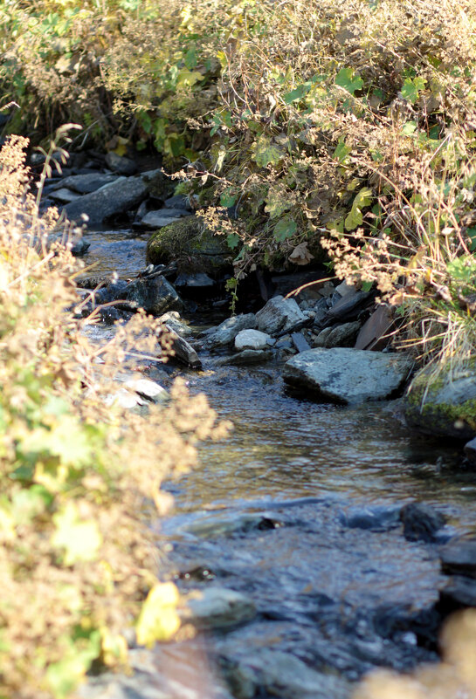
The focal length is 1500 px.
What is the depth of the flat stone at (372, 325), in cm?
1110.2
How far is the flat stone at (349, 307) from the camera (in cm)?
1232.8
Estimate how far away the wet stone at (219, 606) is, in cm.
525.8
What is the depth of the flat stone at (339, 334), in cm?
1207.0
